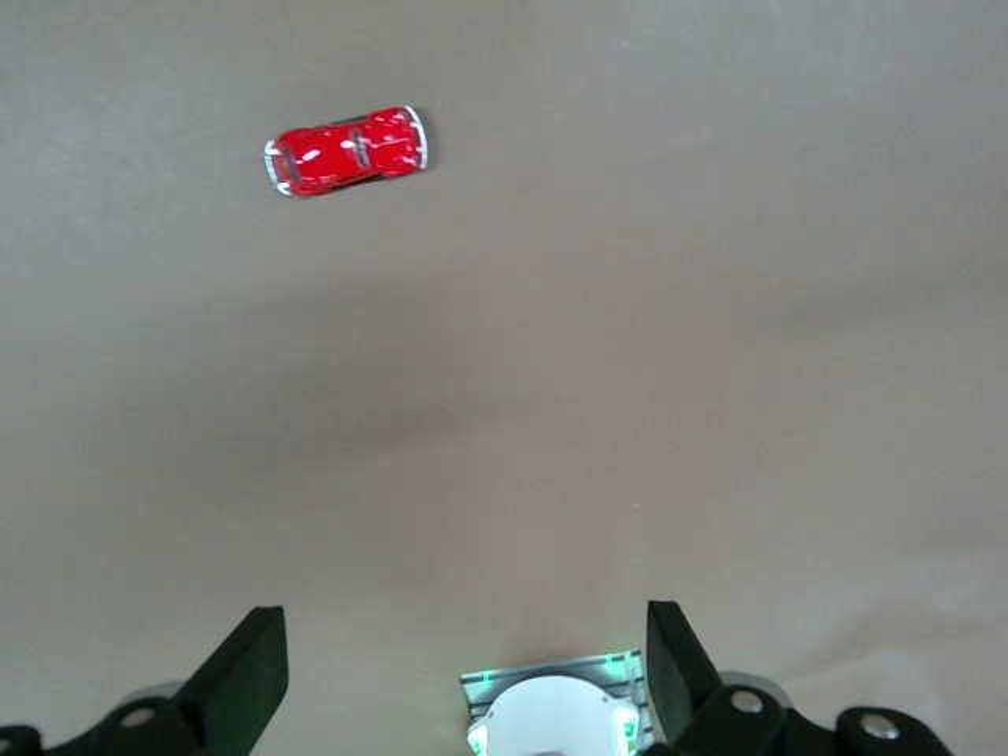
### Can you estimate how long the red beetle toy @ 347,148 is? Roughly is fine.
approx. 5 inches

### What distance separates the red beetle toy @ 347,148 from the camera? Roughly is fine.
approx. 17 inches

